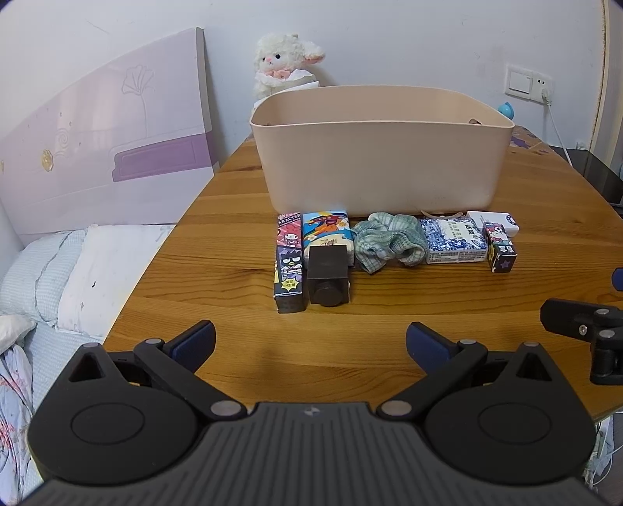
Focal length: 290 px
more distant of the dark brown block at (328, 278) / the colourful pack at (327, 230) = colourful pack
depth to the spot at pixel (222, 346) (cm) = 22.3
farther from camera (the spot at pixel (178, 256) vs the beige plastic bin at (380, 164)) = spot at pixel (178, 256)
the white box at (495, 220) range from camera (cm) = 28.7
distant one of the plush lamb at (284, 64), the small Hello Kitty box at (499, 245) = plush lamb
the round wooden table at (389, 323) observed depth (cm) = 22.6
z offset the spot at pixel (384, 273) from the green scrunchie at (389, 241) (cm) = 3.9
